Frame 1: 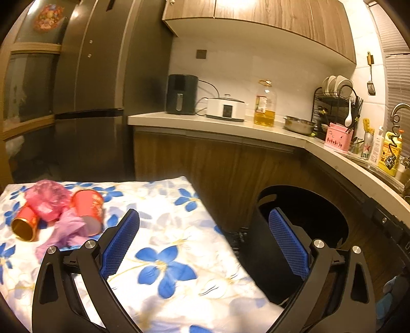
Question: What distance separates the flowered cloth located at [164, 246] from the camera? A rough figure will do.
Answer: The camera is separated from the flowered cloth located at [164, 246] by 25 centimetres.

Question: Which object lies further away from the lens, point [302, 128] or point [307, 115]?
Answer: Of point [302, 128] and point [307, 115], the one farther from the camera is point [307, 115].

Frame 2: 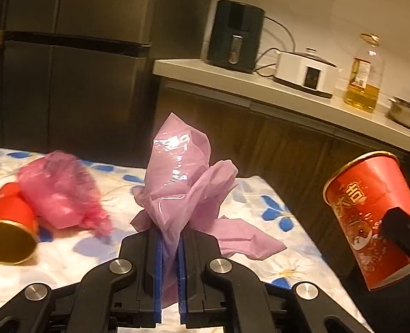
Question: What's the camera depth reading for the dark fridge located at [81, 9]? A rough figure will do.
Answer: The depth at the dark fridge located at [81, 9] is 73 centimetres.

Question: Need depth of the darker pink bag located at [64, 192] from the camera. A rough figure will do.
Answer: The darker pink bag located at [64, 192] appears at a camera distance of 28 centimetres.

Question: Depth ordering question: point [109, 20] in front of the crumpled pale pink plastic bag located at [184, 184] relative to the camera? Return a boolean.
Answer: False

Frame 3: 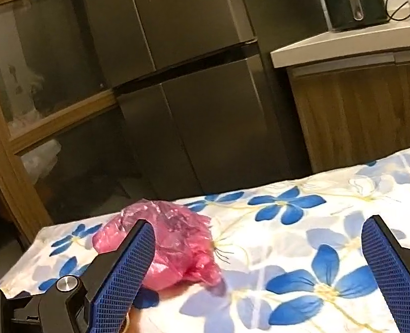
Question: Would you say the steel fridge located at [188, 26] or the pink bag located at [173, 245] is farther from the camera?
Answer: Comparing the steel fridge located at [188, 26] with the pink bag located at [173, 245], the object at greater depth is the steel fridge.

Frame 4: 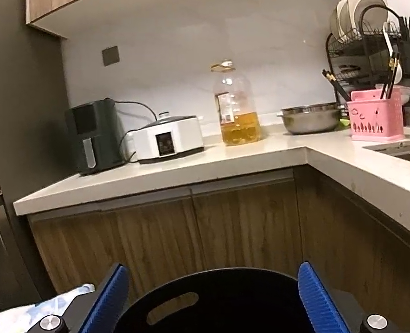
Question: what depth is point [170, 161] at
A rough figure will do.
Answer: Along the camera's viewing axis, point [170, 161] is 94 centimetres out.

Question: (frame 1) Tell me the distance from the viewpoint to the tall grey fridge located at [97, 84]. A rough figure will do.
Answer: The tall grey fridge located at [97, 84] lies at roughly 62 centimetres from the camera.

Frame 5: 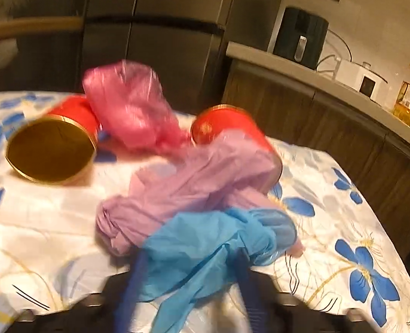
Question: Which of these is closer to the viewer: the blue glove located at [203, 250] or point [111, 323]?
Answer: For the blue glove located at [203, 250] versus point [111, 323], closer to the camera is point [111, 323].

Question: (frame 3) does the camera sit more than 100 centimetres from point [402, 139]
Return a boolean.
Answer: False

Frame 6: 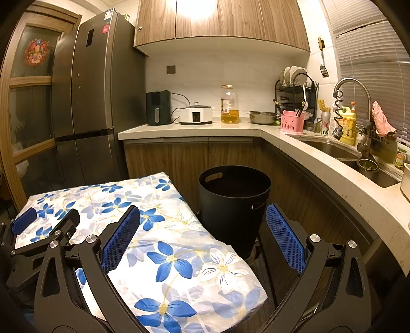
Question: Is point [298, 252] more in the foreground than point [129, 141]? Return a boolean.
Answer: True

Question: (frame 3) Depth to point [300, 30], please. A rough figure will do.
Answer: The depth of point [300, 30] is 94 centimetres.

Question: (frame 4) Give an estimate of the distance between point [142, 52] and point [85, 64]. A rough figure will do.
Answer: Point [85, 64] lies at a distance from point [142, 52] of about 31 centimetres.

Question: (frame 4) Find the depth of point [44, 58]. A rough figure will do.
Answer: The distance between the camera and point [44, 58] comes out to 112 centimetres.

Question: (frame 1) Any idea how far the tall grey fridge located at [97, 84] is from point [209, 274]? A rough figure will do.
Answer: The estimated distance from point [209, 274] to the tall grey fridge located at [97, 84] is 93 centimetres.

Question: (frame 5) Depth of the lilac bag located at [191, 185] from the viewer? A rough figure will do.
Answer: The camera is separated from the lilac bag located at [191, 185] by 13 centimetres.

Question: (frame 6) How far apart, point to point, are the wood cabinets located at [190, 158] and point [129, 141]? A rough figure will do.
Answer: The distance separating the wood cabinets located at [190, 158] and point [129, 141] is roughly 45 centimetres.

